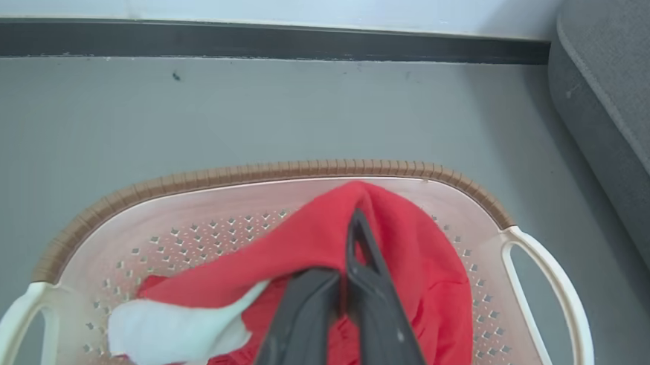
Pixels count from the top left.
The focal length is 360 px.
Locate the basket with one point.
<233, 176>
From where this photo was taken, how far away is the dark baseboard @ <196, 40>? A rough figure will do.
approximately 45 cm
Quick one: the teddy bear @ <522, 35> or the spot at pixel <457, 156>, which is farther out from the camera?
teddy bear not found
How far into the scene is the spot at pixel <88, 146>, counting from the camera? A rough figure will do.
approximately 39 cm
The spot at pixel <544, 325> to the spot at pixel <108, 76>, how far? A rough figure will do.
approximately 58 cm
